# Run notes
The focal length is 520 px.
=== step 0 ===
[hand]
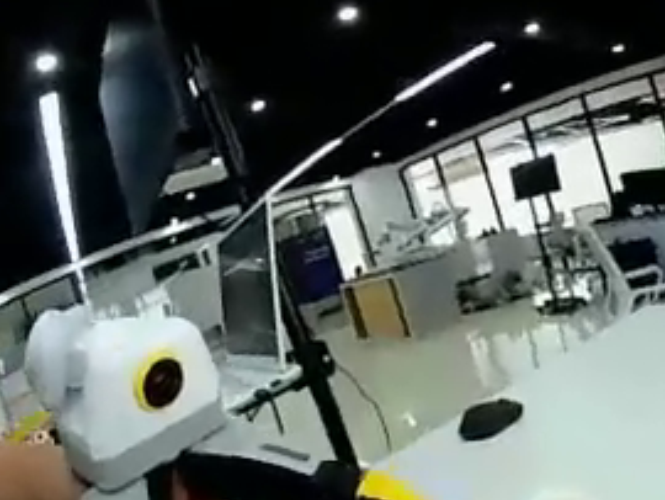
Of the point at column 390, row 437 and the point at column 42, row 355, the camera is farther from the point at column 390, row 437.
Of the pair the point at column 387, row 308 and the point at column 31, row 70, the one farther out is the point at column 387, row 308.
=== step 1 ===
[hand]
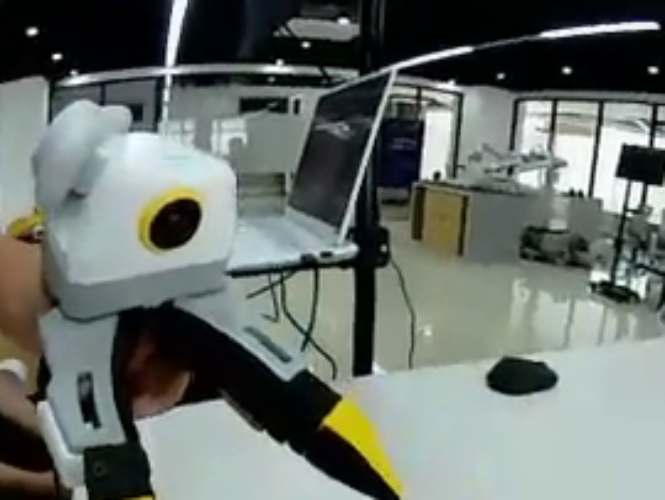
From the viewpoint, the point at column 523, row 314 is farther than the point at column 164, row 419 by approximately 3.0 m.
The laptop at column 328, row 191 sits 0.8 m from the camera.
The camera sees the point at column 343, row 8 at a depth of 4.9 m.
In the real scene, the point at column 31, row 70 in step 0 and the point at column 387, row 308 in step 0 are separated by 3.9 m, point to point.
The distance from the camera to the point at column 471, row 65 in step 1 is 5.7 m.
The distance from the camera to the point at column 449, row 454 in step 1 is 0.5 m.
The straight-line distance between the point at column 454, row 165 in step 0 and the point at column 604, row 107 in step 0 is 1.9 m.
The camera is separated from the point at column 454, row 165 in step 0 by 6.0 m.
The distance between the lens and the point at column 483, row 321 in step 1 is 3.4 m.
